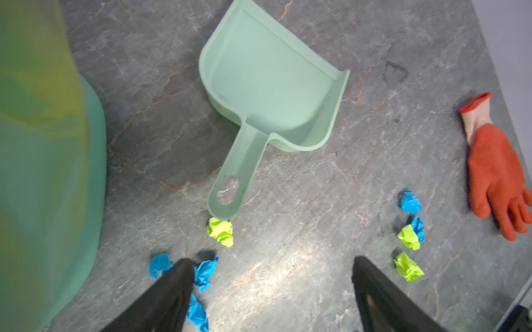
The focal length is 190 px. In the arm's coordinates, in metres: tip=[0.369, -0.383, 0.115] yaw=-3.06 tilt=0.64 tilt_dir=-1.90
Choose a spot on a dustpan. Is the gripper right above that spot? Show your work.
Dustpan: pixel (274, 88)
Spot straight below the gripper: (238, 229)
Offset right in the image ≈ 0.036 m
Offset up in the image ≈ 0.141 m
Image right, in the arm's axes = (cos(yaw), sin(yaw)) = (cos(-3.06), sin(-3.06)) = (-0.997, -0.082)
Image up, in the arm's axes = (-sin(yaw), cos(yaw)) = (0.082, -0.997)
Move = offset right × image right + offset up × image up = 0.036 × (-0.997, -0.082) + 0.141 × (0.082, -0.997) = (-0.024, -0.144) m
New position = tip + move = (0.369, -0.383) + (-0.024, -0.144) = (0.345, -0.527) m
Length of the move = √((-0.024)² + (-0.144)²) = 0.146 m
Lined up (within 0.02 m)? 0.146 ≥ 0.02, so no
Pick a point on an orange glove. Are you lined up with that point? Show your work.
Orange glove: pixel (485, 180)
Spot straight below the gripper: (238, 229)
Offset right in the image ≈ 0.369 m
Offset up in the image ≈ 0.048 m
Image right, in the arm's axes = (cos(yaw), sin(yaw)) = (cos(-3.06), sin(-3.06)) = (-0.997, -0.082)
Image up, in the arm's axes = (-sin(yaw), cos(yaw)) = (0.082, -0.997)
Move = offset right × image right + offset up × image up = 0.369 × (-0.997, -0.082) + 0.048 × (0.082, -0.997) = (-0.364, -0.078) m
New position = tip + move = (0.369, -0.383) + (-0.364, -0.078) = (0.005, -0.461) m
Length of the move = √((-0.364)² + (-0.078)²) = 0.372 m
Lined up (within 0.02 m)? 0.372 ≥ 0.02, so no
